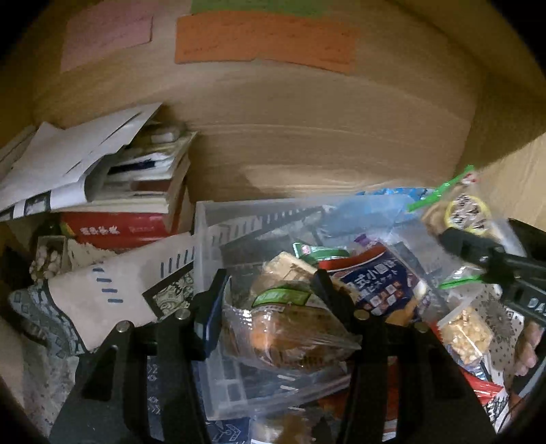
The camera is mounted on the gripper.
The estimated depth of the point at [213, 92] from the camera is 20 centimeters.
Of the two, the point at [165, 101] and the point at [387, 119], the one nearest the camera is the point at [165, 101].
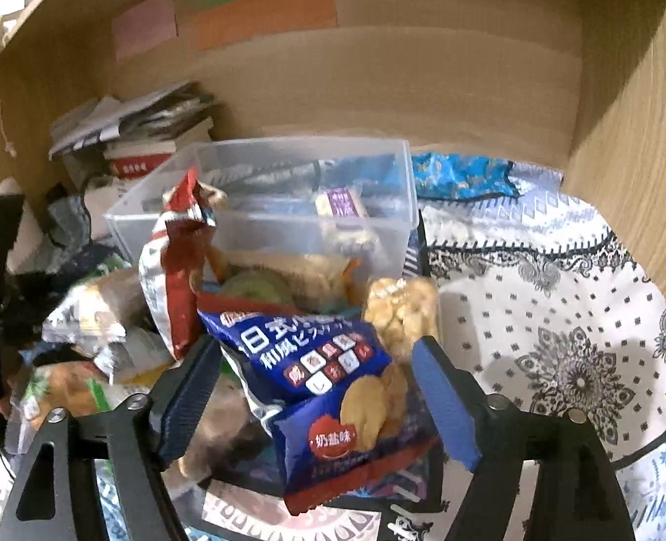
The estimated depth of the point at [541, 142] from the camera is 30 centimeters.
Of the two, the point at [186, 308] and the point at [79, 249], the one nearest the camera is the point at [186, 308].
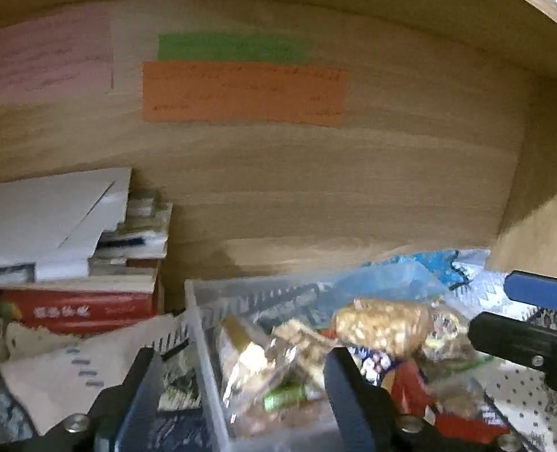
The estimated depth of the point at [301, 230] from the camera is 42 centimeters.
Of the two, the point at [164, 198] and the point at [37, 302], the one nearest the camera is the point at [37, 302].
